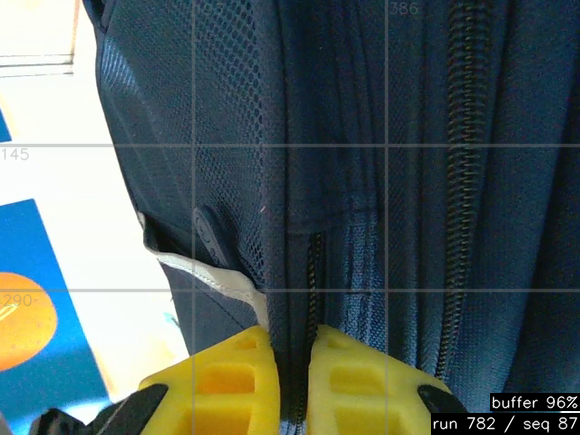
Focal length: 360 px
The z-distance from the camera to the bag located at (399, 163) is 90 mm.
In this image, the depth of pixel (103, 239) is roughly 699 mm.
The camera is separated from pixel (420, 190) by 91 mm.
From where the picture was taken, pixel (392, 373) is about 67 mm away.
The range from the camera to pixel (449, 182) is 88 mm.
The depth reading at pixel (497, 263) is 102 mm.
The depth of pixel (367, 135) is 88 mm.
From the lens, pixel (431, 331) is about 103 mm away.
